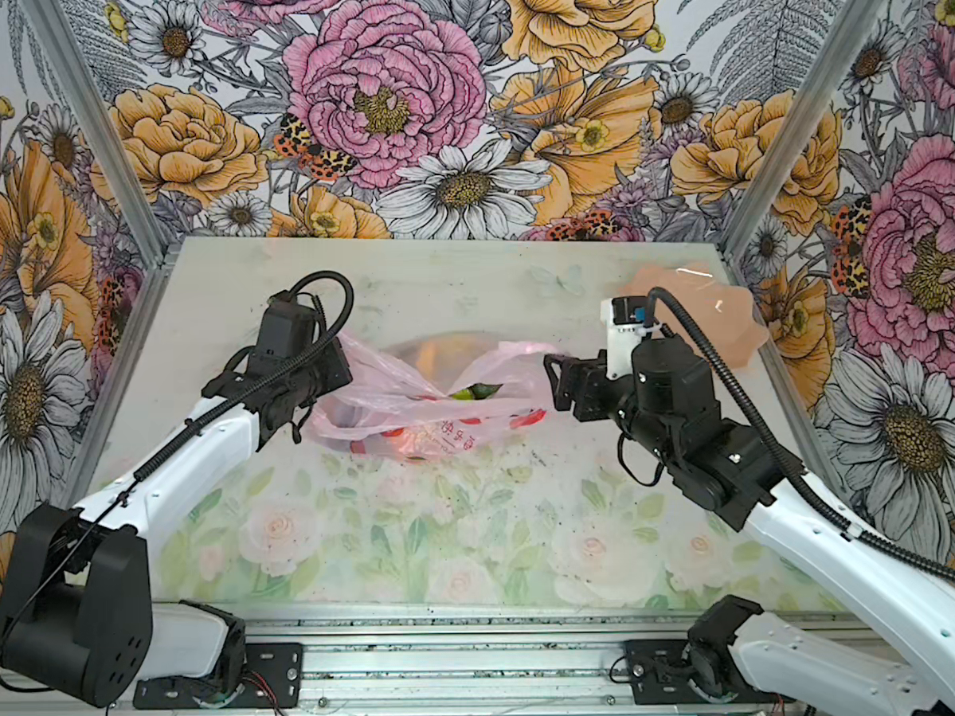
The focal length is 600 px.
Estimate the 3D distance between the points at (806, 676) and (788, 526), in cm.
19.1
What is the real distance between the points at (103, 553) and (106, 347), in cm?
76.4
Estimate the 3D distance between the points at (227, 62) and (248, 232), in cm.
37.6
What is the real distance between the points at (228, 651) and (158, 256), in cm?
83.9
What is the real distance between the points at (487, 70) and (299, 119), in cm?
33.2
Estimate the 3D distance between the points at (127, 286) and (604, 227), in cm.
96.3
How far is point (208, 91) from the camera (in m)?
1.01
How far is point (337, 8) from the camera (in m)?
0.91
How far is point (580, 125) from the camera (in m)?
1.07
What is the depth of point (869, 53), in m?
0.90
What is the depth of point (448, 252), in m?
1.24
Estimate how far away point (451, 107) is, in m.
1.04
